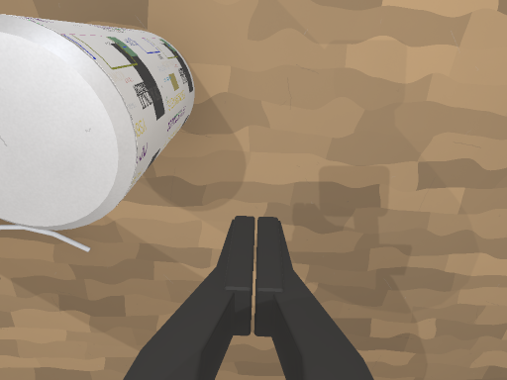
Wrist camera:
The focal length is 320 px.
Prompt: How far the fingers are from the can? Measure in cm. Roughly is fine. Answer in a sentence.
Response: It's 6cm.

Prompt: How far the fingers are from the spot at pixel (204, 13)? Measure in cm. Roughly is fine. Answer in a sentence.
Response: It's 15cm.

Prompt: How far the fingers are from the spot at pixel (335, 285)? Measure in cm. Roughly is fine. Answer in a sentence.
Response: It's 20cm.

Prompt: How far the fingers are from the spot at pixel (2, 374)? Measure in cm. Roughly is fine. Answer in a sentence.
Response: It's 37cm.

